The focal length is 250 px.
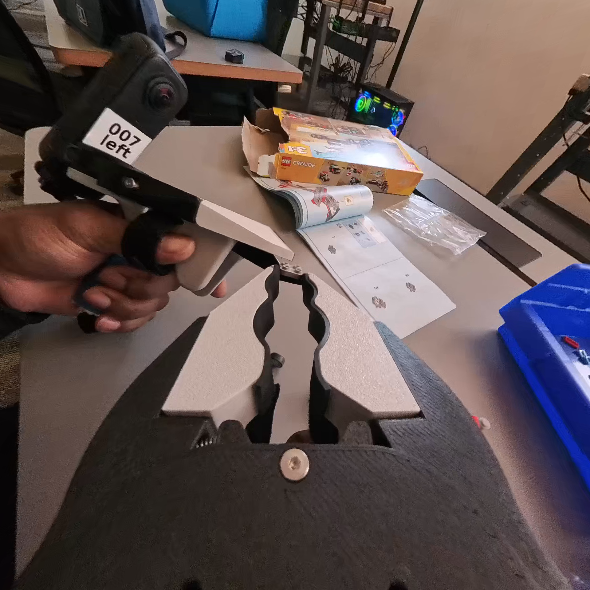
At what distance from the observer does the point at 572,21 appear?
62.05 inches

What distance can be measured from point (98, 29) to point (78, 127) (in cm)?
81.7

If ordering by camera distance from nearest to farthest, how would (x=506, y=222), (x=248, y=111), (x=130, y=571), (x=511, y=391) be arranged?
(x=130, y=571) < (x=511, y=391) < (x=506, y=222) < (x=248, y=111)

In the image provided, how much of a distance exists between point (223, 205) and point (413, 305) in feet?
0.946

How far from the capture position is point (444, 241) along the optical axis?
381mm

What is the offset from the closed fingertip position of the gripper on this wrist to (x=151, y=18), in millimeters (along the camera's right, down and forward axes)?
(-370, -699, 486)

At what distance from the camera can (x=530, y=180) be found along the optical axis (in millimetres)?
1950

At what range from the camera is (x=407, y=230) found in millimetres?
400

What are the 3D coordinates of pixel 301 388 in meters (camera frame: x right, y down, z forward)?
(0.006, 0.082, 0.218)

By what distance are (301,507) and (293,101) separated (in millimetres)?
3257

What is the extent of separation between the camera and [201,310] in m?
0.246

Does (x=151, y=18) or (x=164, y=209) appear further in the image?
(x=151, y=18)

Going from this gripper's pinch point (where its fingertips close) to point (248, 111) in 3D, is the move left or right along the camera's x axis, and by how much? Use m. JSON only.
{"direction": "left", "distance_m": 0.199}

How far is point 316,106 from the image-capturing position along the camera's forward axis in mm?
2455

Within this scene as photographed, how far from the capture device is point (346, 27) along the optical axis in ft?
6.428

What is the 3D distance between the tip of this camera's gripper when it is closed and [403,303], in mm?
201

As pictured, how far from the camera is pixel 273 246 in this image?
15.9 cm

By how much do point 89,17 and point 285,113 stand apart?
623mm

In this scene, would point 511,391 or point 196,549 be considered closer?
point 196,549

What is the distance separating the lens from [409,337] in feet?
0.894

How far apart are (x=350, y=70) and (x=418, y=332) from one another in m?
3.107

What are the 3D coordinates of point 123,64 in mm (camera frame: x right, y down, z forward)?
(-110, -147, 158)

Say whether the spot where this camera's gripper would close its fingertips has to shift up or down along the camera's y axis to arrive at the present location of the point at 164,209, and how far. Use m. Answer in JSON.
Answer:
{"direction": "up", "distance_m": 0.035}

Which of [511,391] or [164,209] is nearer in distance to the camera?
[164,209]

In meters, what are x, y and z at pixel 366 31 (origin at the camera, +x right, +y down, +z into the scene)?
(0.592, -2.177, 2.043)

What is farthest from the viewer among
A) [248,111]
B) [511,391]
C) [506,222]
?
[248,111]

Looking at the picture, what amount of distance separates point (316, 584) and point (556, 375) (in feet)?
0.988
